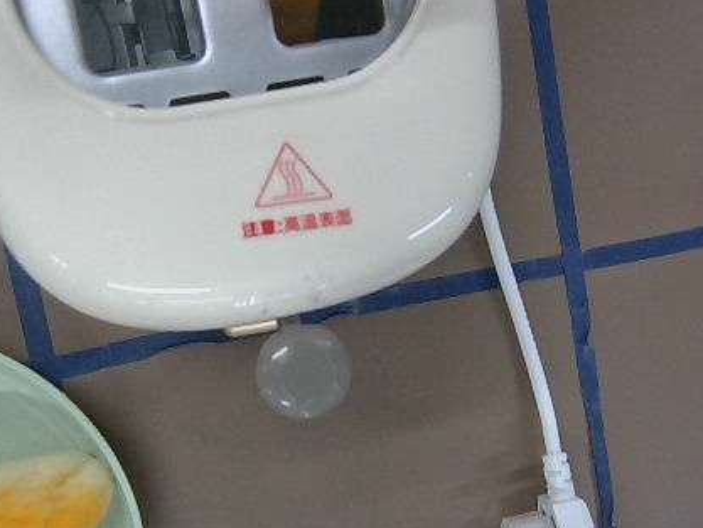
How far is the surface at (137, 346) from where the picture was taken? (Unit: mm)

Roughly 325 millimeters

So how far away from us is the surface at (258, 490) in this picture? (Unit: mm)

Roughly 339 millimeters

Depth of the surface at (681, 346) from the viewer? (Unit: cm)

Roughly 37.9 centimeters

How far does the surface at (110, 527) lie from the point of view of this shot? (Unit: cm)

Roughly 31.5 centimeters

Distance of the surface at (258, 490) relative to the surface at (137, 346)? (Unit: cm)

Roughly 8.3 centimeters

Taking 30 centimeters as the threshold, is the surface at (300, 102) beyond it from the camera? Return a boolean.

False

